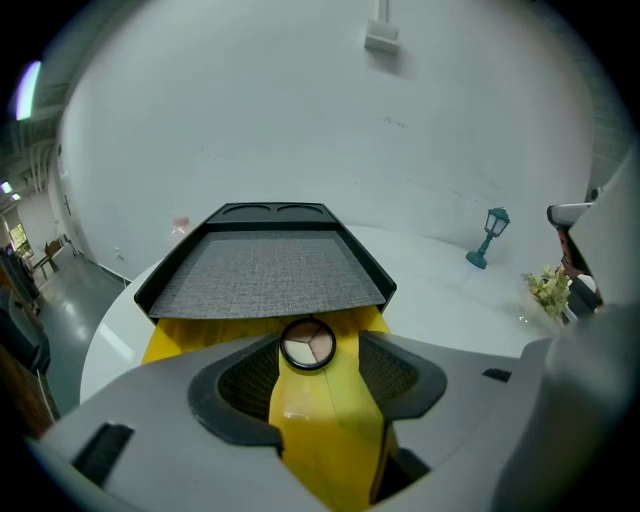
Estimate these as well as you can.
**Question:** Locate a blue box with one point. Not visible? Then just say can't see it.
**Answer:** can't see it

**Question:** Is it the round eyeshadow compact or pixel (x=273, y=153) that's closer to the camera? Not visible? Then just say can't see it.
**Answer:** round eyeshadow compact

